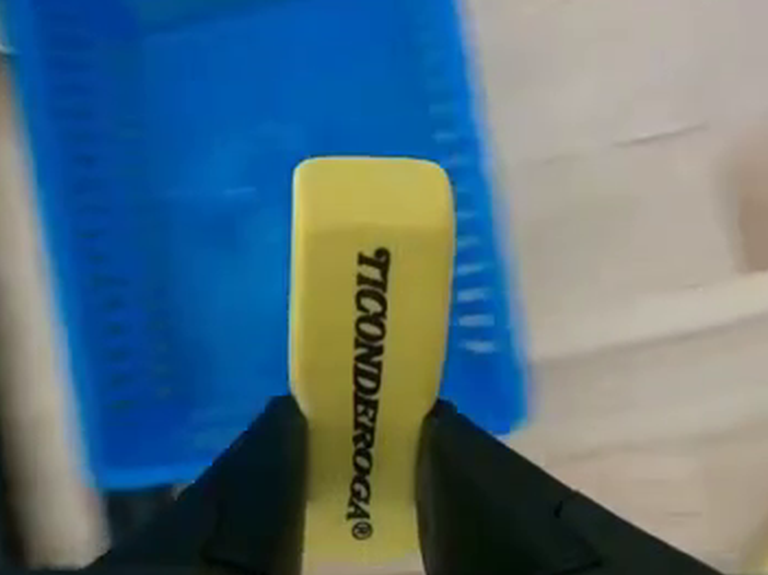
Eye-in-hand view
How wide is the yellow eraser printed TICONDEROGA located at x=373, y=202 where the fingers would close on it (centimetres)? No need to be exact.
The yellow eraser printed TICONDEROGA located at x=373, y=202 measures 2 cm across.
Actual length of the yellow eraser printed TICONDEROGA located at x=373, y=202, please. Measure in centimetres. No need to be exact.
Tip to tip, the yellow eraser printed TICONDEROGA located at x=373, y=202 measures about 6 cm.
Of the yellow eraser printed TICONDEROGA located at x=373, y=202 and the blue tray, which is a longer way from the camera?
Comparing how far the yellow eraser printed TICONDEROGA located at x=373, y=202 and the blue tray are from the camera, the farther is the blue tray.
